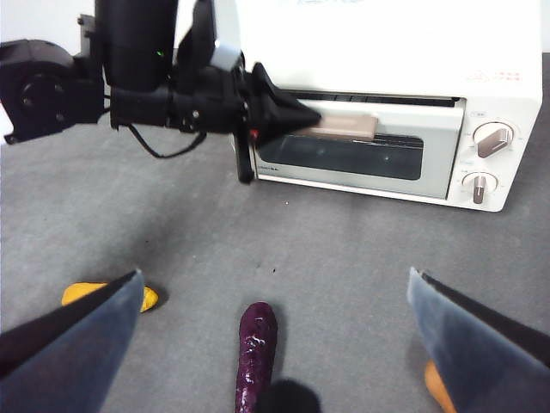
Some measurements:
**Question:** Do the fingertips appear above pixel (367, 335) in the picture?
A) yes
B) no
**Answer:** A) yes

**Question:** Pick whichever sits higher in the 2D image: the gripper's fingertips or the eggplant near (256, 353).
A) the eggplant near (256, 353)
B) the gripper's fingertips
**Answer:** B) the gripper's fingertips

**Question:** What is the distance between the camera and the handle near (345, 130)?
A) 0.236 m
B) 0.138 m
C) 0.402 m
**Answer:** C) 0.402 m

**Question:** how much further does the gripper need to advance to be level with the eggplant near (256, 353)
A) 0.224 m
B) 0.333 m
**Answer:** A) 0.224 m

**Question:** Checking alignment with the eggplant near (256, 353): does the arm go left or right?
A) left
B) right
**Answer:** A) left

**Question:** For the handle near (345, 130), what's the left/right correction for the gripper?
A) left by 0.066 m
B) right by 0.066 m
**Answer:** B) right by 0.066 m

